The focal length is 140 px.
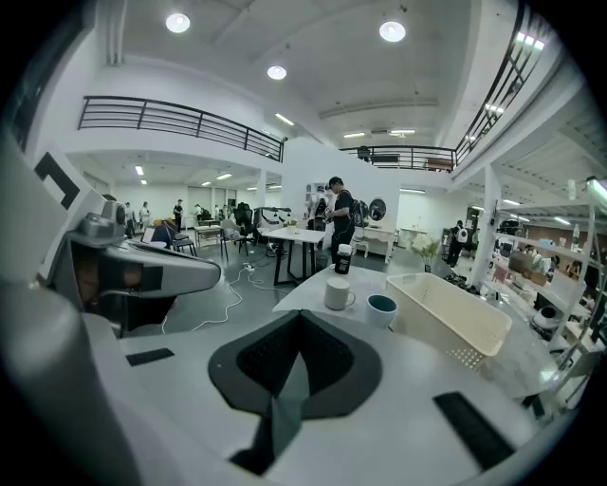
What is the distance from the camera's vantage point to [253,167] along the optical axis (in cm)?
422.6

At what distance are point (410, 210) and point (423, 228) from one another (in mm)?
799

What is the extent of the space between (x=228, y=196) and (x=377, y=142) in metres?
5.923

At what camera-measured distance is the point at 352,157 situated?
140.89 inches

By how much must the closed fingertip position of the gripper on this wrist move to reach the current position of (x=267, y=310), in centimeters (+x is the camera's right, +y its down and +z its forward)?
(-38.1, 71.0, 135.2)

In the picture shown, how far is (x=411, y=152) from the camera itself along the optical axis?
11.946ft

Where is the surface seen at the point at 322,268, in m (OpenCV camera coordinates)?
(0.348, 0.475, 2.493)

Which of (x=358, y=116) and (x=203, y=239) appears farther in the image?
(x=358, y=116)

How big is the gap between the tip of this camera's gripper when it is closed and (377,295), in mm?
346

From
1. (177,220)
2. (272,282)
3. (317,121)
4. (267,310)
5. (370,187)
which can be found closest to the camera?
(267,310)

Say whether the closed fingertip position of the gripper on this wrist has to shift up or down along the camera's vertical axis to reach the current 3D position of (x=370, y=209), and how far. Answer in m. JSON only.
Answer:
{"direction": "up", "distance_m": 0.882}

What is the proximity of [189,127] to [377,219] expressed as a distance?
545.7 cm

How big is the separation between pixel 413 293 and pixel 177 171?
233.71 inches

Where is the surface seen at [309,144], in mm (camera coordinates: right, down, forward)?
(209, -3173, 4182)

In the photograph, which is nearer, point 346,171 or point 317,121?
point 346,171

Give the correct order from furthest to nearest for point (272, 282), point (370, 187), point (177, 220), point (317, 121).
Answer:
point (317, 121)
point (177, 220)
point (370, 187)
point (272, 282)

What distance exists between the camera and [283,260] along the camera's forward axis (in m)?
2.914

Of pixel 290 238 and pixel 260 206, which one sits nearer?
pixel 290 238

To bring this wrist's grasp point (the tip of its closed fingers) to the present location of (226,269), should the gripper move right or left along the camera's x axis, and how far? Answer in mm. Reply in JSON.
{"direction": "left", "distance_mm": 1359}

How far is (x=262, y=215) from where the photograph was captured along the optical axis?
13.018 ft

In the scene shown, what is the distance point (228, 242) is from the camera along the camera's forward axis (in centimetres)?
391.7

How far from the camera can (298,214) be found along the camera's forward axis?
4516 mm

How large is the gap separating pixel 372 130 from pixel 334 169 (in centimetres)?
269.5

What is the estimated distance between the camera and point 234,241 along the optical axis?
403.0 cm

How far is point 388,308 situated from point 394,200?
12.124 feet

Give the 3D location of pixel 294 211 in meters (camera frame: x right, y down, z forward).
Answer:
(-0.286, -0.980, 4.582)

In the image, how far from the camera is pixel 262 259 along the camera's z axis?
2.919 metres
